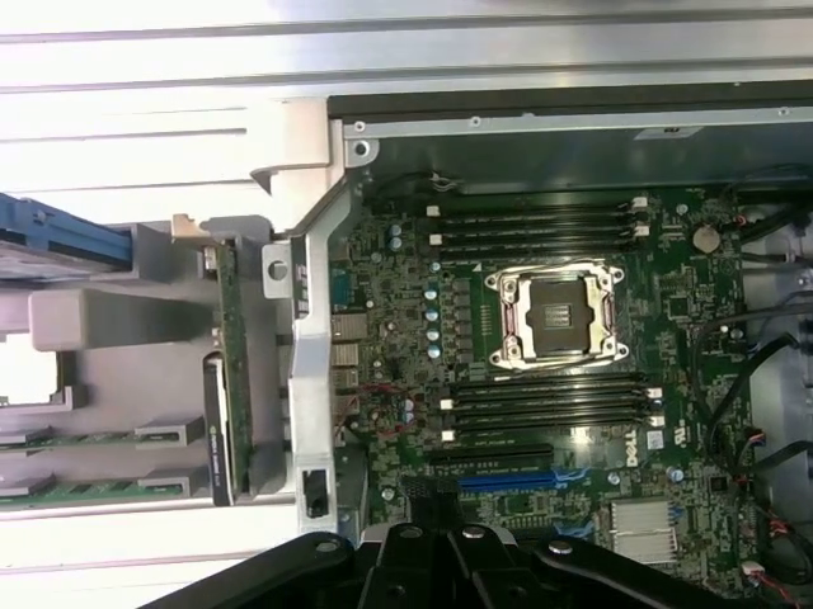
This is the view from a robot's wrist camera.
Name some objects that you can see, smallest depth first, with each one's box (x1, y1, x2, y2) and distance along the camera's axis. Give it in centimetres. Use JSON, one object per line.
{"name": "black solid state drive", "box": [203, 354, 234, 506], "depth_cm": 29.6}
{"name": "black cable", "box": [365, 170, 456, 199], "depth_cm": 31.3}
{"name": "black cable", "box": [743, 440, 813, 475], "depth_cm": 34.4}
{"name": "black cable", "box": [689, 303, 813, 420], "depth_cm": 35.4}
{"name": "green computer motherboard", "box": [332, 189, 748, 594], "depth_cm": 35.4}
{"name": "black cable", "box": [705, 334, 799, 455], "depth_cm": 35.6}
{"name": "silver CPU socket", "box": [485, 261, 629, 372], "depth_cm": 36.1}
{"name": "black cable", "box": [719, 162, 813, 200], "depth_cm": 36.3}
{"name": "black cable", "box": [739, 202, 813, 244], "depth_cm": 37.9}
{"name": "black cable", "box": [741, 252, 813, 268], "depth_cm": 38.3}

